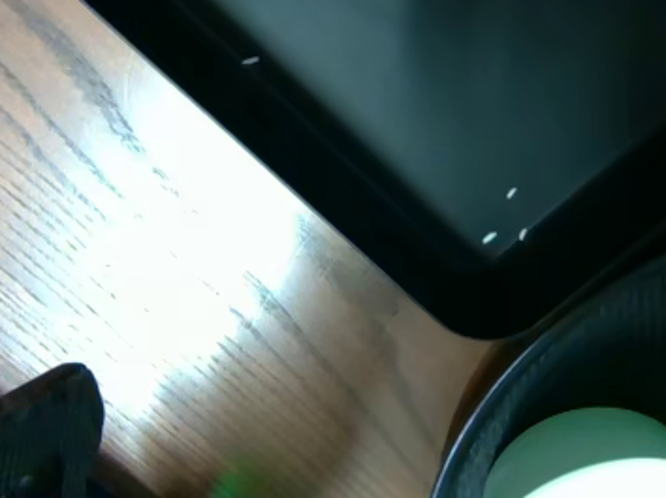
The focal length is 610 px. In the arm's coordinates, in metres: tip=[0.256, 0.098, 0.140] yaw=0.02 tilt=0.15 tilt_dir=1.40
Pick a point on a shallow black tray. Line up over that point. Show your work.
Shallow black tray: pixel (488, 288)
Where the gripper would land: (381, 145)
Offset right in the image ≈ 0.044 m
Offset up in the image ≈ -0.058 m
Image right, in the arm's axes = (cos(yaw), sin(yaw)) = (cos(0.02), sin(0.02)) = (1.000, 0.020)
Image up, in the arm's axes = (-sin(yaw), cos(yaw)) = (-0.020, 1.000)
Move = offset right × image right + offset up × image up = 0.044 × (1.000, 0.020) + (-0.058) × (-0.020, 1.000) = (0.045, -0.057) m
Target = tip + move = (0.256, 0.098) + (0.045, -0.057) = (0.301, 0.041) m
Distance to move = √(0.045² + (-0.057)²) = 0.073 m
Lined up already (within 0.02 m)? 0.073 ≥ 0.02, so no
